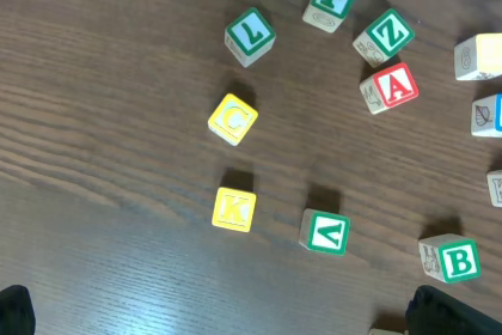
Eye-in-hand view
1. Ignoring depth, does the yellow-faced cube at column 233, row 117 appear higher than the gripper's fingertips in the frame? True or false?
True.
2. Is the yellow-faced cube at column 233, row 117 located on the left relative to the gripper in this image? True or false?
false
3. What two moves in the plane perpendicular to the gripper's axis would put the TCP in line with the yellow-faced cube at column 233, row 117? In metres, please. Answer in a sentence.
It's 0.013 metres right and 0.024 metres down.
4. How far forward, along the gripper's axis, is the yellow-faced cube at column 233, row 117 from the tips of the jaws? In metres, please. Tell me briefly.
Roughly 0.221 metres.
